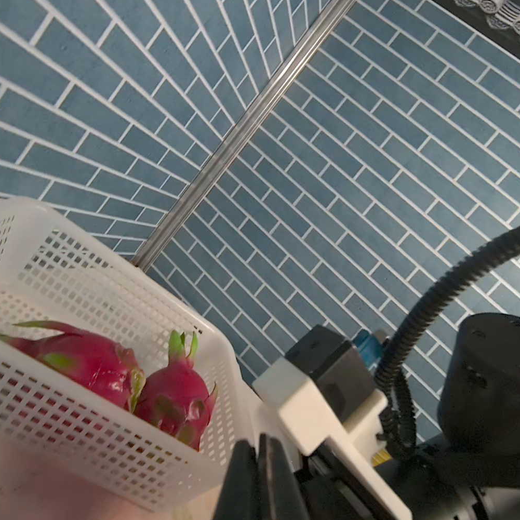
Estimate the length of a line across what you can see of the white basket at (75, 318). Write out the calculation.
True span ≈ 23.9 cm
Endpoints: (18, 440), (109, 249)
Span in the image = √((109 − 18)² + (440 − 249)²) = 212 px
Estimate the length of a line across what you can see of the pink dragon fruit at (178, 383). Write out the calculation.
True span ≈ 7.5 cm
Endpoints: (154, 372), (215, 401)
Span in the image = √((215 − 154)² + (401 − 372)²) = 68 px
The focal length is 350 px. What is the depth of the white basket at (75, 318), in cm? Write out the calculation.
Depth = focal length × true span ÷ span in the image = 350 × 23.9 ÷ 212 = 39.5 cm
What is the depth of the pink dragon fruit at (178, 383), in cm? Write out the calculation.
Depth = focal length × true span ÷ span in the image = 350 × 7.5 ÷ 68 = 38.6 cm
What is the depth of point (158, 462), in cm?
30.8
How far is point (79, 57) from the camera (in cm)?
39.0
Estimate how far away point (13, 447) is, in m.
0.31
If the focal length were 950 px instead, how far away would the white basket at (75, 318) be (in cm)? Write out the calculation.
Depth = focal length × true span ÷ span in the image = 950 × 23.9 ÷ 212 = 107.1 cm
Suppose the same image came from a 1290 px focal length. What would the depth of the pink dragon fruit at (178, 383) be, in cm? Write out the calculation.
Depth = focal length × true span ÷ span in the image = 1290 × 7.5 ÷ 68 = 142.3 cm
